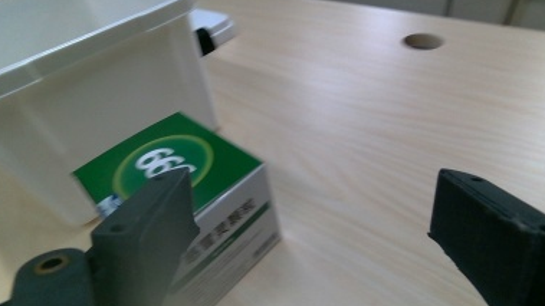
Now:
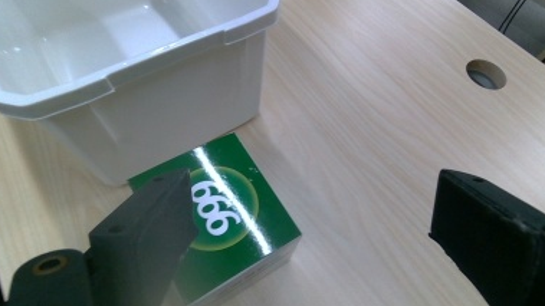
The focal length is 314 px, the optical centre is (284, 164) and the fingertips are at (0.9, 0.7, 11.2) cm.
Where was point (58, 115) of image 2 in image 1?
out of view
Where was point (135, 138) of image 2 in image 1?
[84, 152]
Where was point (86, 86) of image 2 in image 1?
[6, 74]
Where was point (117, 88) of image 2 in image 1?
[43, 78]
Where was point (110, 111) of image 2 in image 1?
[42, 110]
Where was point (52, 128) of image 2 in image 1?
out of view
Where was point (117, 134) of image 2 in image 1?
[58, 142]
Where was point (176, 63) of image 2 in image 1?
[102, 55]
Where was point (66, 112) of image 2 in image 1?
out of view
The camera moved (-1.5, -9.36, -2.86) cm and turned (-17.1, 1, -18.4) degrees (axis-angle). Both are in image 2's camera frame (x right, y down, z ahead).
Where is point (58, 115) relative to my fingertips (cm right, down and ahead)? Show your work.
Same point in image 1: out of view, so can't triangulate
Depth ≈ 16.7 cm
Right of the camera ≈ -12.2 cm
Down from the camera ≈ -2.7 cm
From the fingertips = (right, down, depth) - fingertips = (-12.2, -2.7, 16.7) - (0.9, 0.7, 11.2) = (-13.1, -3.4, 5.5) cm
Between the fingers? no
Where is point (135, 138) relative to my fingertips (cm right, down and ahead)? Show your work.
Same point in image 1: (84, 152)
Lens distortion: small
Corrected for the turn = (84, 152) rotated by (17.1, -1, 18.4) degrees = (89, -18)
Disparity in y = -18 - 138 = -156 px
Pixels from centre = -18 - 164 = -182 px
Depth = (focal length · move down - pixels from centre · move ahead) / disparity = (314 · (-9.36) - (-182) · (-2.86)) / (-156) = (-2939.04 - 520.52) / (-156) = -3459.56 / (-156) = 22.2 cm
Right of the camera = (x - centre x) · depth / focal length = (135 - 284) · 22.2 / 314 = -10.5 cm
Down from the camera = (y - centre y) · depth / focal length = (138 - 164) · 22.2 / 314 = -1.8 cm
From the fingertips = (right, down, depth) - fingertips = (-10.5, -1.8, 22.2) - (0.9, 0.7, 11.2) = (-11.4, -2.5, 11.0) cm
Between the fingers? no
